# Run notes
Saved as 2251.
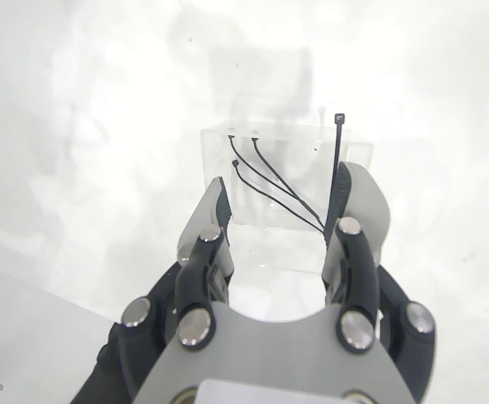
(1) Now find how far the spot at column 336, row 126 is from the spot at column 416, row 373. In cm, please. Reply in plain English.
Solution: They're about 12.3 centimeters apart.
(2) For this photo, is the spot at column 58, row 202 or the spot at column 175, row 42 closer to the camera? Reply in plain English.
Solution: The nearer one is the spot at column 175, row 42.
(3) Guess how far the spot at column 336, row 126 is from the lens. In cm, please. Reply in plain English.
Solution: Its depth is about 13.1 centimeters.
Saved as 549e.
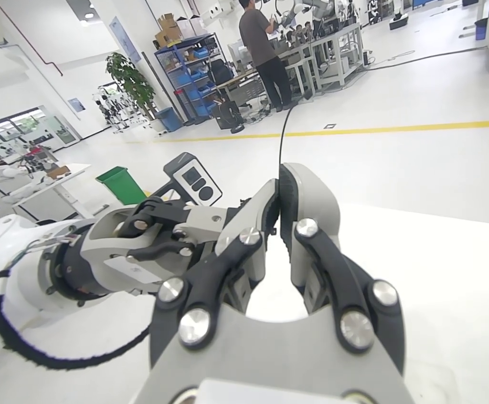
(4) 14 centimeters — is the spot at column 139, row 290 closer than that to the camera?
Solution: no
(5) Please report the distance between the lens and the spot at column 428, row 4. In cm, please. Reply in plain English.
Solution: About 398.0 centimeters from the camera.
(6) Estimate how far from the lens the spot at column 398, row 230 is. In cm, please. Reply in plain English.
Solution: Estimated at 34.1 centimeters.
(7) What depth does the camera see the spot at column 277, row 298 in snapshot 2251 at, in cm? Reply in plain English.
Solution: I'd estimate 22.1 centimeters.
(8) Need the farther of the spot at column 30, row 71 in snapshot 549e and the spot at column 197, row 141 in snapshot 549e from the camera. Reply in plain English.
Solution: The spot at column 30, row 71 in snapshot 549e, I'd say.
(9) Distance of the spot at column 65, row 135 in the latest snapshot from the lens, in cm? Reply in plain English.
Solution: Around 604.8 centimeters.
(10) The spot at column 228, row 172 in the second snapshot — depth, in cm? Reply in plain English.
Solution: Close to 242.4 centimeters.
